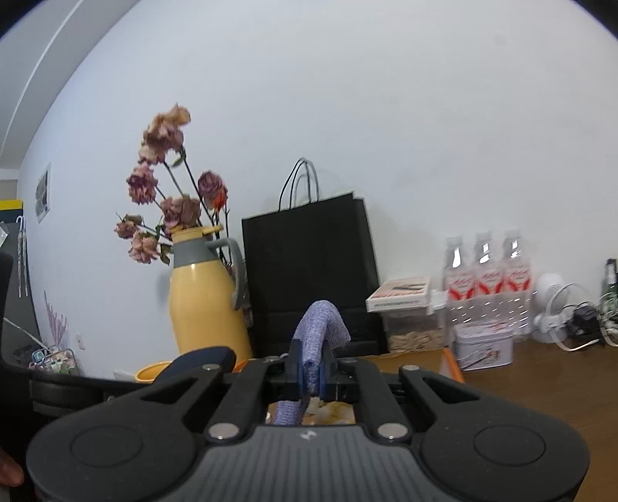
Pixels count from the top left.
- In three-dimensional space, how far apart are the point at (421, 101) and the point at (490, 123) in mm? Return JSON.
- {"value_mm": 155}
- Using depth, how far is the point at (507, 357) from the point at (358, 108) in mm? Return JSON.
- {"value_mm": 575}
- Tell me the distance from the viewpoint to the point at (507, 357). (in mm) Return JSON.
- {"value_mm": 388}
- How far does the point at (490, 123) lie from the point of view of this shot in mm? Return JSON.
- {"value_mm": 444}
